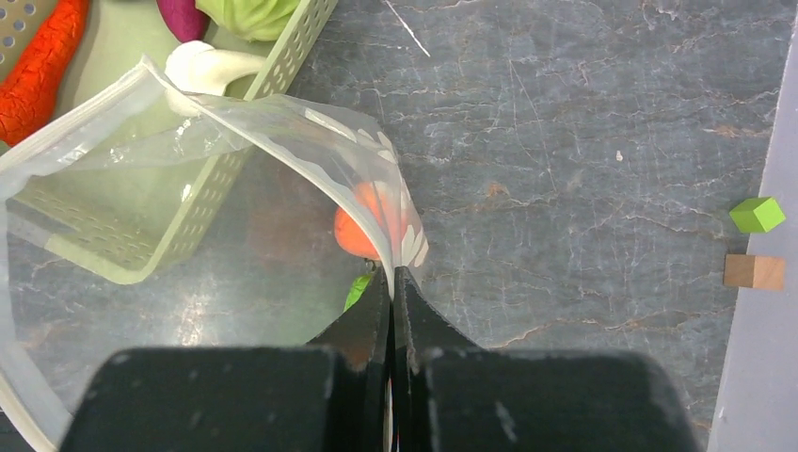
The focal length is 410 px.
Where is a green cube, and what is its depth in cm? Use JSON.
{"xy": [757, 214], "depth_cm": 36.7}
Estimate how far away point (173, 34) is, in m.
0.324
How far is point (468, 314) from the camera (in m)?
0.363
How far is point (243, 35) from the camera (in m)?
0.307
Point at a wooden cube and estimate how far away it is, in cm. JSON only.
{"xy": [753, 271], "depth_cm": 36.2}
